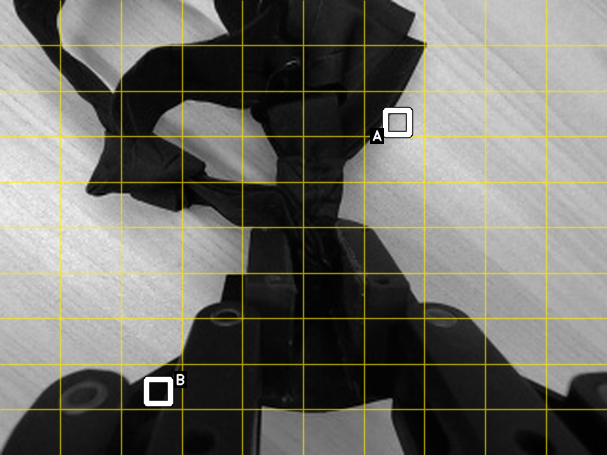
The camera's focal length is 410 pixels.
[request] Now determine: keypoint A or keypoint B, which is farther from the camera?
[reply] keypoint A
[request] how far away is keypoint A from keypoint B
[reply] ~9.5 cm
